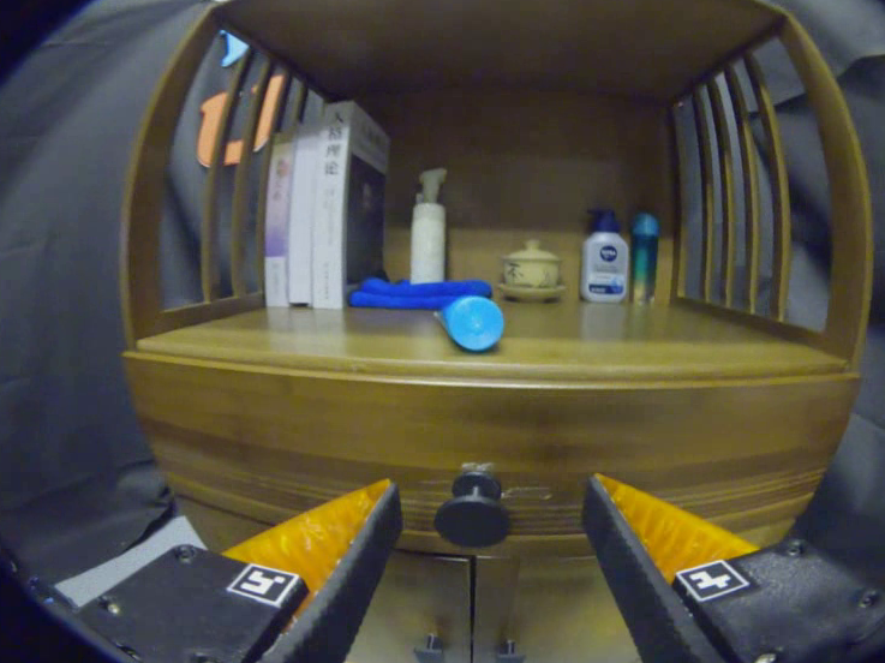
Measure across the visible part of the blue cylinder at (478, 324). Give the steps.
True span ≈ 3.4 cm
Opposite edges: (442, 324), (503, 324)
Apparent span = 503 - 442 = 61 px
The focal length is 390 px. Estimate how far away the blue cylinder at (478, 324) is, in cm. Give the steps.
Depth = focal length × true span / apparent span = 390 × 3.4 / 61 = 21.7 cm
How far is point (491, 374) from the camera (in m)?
0.192
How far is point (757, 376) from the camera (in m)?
0.187
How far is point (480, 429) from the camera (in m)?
0.190
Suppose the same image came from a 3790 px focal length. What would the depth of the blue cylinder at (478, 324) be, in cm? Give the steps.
Depth = focal length × true span / apparent span = 3790 × 3.4 / 61 = 211.2 cm
